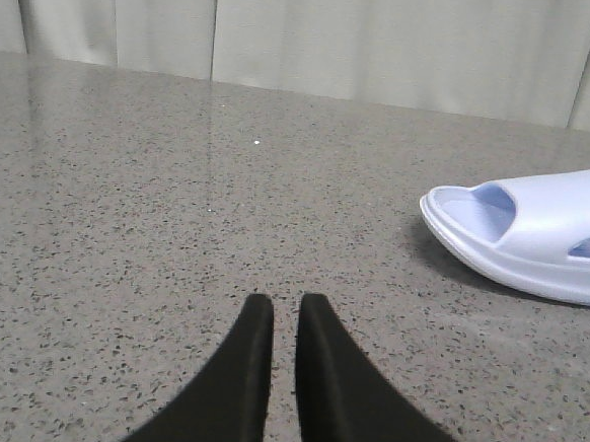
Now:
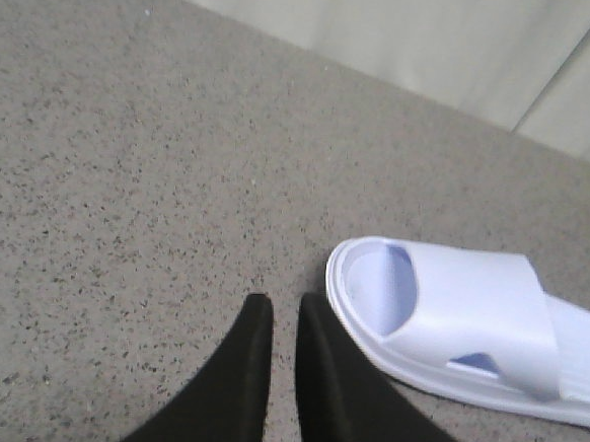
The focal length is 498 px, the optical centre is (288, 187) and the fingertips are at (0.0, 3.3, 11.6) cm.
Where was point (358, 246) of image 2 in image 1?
[445, 189]
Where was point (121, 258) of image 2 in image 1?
[232, 232]
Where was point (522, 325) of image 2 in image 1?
out of view
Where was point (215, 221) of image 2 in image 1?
[306, 205]
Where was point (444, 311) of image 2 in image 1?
[547, 209]
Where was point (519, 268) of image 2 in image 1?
out of view
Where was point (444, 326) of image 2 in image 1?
[552, 223]
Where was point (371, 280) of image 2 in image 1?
[466, 216]
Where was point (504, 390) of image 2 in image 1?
out of view
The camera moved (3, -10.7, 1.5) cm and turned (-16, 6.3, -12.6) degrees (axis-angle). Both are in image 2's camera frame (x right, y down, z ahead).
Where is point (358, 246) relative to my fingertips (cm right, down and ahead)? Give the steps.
In image 1: (445, 189)
Lens distortion: small
Corrected for the turn = (445, 189) rotated by (16, -6.3, 12.6) degrees = (401, 78)
Parallax in y = 78 - 246 = -168 px
Pixels from centre = 78 - 187 = -109 px
Depth = (focal length * move down - pixels from centre * move ahead) / parallax = (498 * (-10.7) - (-109) * 1.5) / (-168) = (-5328.6 - (-163.5)) / (-168) = -5165.1 / (-168) = 30.7 cm
Right of the camera = (x - centre x) * depth / focal length = (358 - 288) * 30.7 / 498 = 4.3 cm
Down from the camera = (y - centre y) * depth / focal length = (246 - 187) * 30.7 / 498 = 3.6 cm
Offset = (right, down, depth) - fingertips = (4.3, 3.6, 30.7) - (0.0, 3.3, 11.6) = (4.3, 0.3, 19.1) cm
Between the fingers? no
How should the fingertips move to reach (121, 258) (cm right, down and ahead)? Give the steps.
In image 1: (232, 232)
Lens distortion: small
Corrected for the turn = (232, 232) rotated by (16, -6.3, 12.6) degrees = (181, 72)
Parallax in y = 72 - 258 = -186 px
Pixels from centre = 72 - 187 = -115 px
Depth = (focal length * move down - pixels from centre * move ahead) / parallax = (498 * (-10.7) - (-115) * 1.5) / (-186) = (-5328.6 - (-172.5)) / (-186) = -5156.1 / (-186) = 27.7 cm
Right of the camera = (x - centre x) * depth / focal length = (121 - 288) * 27.7 / 498 = -9.3 cm
Down from the camera = (y - centre y) * depth / focal length = (258 - 187) * 27.7 / 498 = 3.9 cm
Offset = (right, down, depth) - fingertips = (-9.3, 3.9, 27.7) - (0.0, 3.3, 11.6) = (-9.3, 0.6, 16.1) cm
Between the fingers? no
